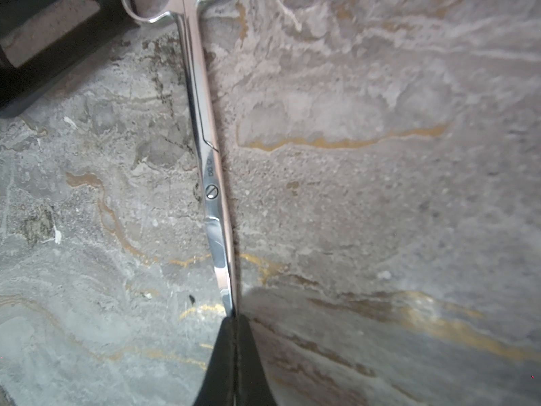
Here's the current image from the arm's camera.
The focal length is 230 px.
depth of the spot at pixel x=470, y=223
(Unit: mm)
about 79 mm
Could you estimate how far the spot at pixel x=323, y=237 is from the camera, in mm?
about 88 mm
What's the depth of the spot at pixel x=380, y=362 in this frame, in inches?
about 3.4 in
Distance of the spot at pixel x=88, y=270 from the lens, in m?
about 0.116 m
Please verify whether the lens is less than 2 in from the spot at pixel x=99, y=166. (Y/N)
N
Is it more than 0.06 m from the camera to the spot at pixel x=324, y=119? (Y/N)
Y
